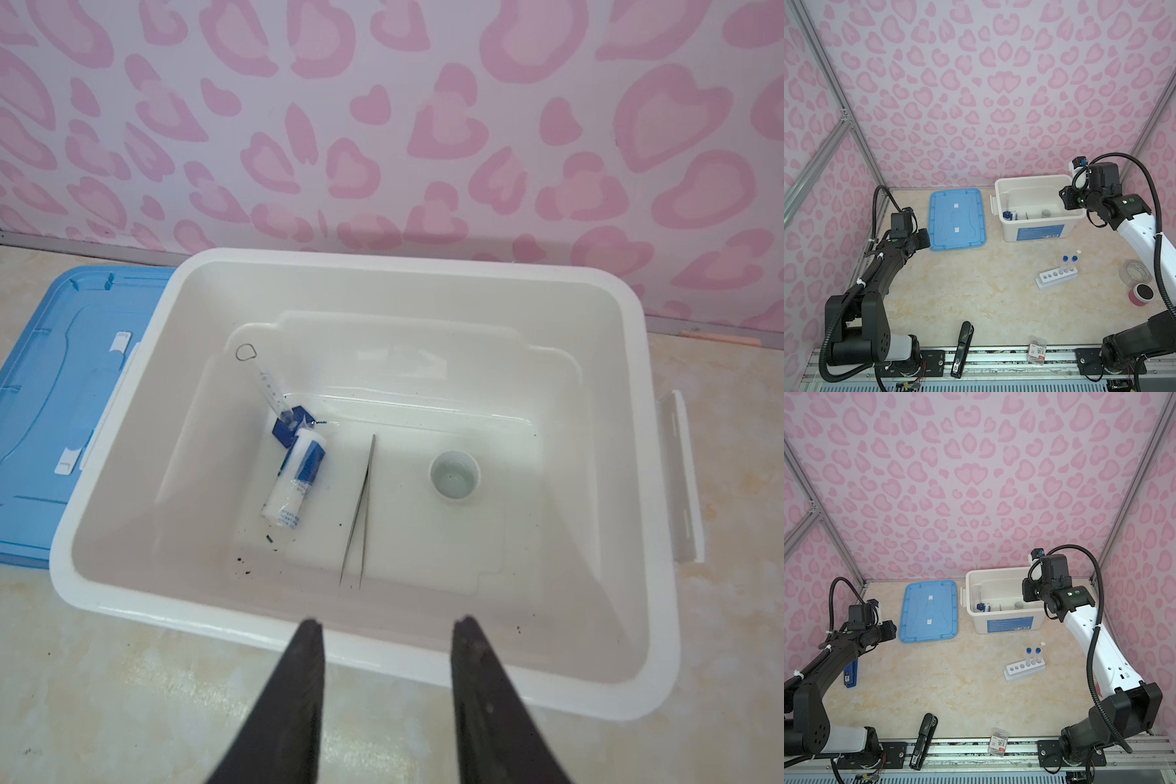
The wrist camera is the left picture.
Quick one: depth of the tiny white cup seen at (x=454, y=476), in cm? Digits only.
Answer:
41.1
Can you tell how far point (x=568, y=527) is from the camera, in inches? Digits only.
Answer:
12.5
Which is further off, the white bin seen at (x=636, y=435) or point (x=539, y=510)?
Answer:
point (x=539, y=510)
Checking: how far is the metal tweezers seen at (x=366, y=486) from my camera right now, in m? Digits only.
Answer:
0.416
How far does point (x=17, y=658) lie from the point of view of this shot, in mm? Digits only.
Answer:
377
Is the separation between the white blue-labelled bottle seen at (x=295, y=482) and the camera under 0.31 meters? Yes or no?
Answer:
No
